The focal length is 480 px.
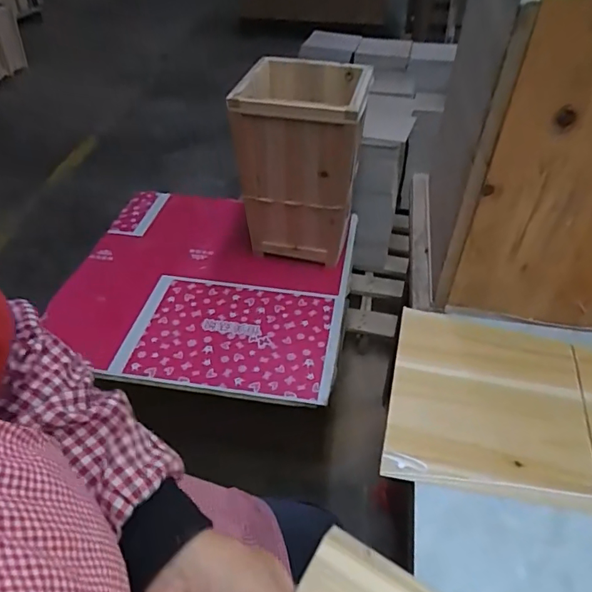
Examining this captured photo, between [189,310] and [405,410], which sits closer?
[405,410]

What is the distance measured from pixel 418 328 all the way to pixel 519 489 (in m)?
0.207

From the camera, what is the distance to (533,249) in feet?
1.843

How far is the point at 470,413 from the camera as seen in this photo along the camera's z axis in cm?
50.2

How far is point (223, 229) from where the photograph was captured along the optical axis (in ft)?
3.888

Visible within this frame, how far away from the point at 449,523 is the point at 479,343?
0.703ft

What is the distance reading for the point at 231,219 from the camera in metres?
1.181

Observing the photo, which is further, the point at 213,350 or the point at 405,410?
the point at 213,350

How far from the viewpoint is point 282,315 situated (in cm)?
102.1

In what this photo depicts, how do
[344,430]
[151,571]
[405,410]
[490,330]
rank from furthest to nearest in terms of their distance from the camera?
[344,430]
[490,330]
[405,410]
[151,571]

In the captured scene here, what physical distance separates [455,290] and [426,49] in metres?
1.400

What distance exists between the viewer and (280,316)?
1.021 metres

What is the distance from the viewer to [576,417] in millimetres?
495

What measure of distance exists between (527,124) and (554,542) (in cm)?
38.9

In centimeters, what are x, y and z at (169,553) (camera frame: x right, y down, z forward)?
(-7.8, 15.9, 29.8)

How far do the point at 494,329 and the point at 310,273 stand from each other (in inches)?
22.73

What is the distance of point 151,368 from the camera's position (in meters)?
0.910

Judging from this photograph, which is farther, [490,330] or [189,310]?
[189,310]

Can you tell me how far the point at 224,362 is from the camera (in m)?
0.931

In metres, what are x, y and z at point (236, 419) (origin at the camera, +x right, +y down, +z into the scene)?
(-0.148, 0.306, 1.194)

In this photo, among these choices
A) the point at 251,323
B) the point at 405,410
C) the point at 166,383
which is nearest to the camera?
the point at 405,410

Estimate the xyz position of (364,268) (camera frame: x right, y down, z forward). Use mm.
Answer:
(230, -91, 1615)

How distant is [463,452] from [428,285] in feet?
0.924
